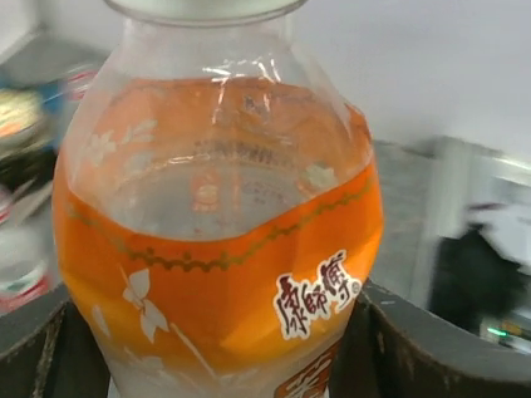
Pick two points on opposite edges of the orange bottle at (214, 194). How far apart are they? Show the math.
True size ≈ 6.0 cm
Opposite edges: (54, 194), (379, 194)
Size in the image = 379 − 54 = 325 px
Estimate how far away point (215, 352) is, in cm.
8.0
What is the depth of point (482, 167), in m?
0.72
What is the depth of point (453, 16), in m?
0.63
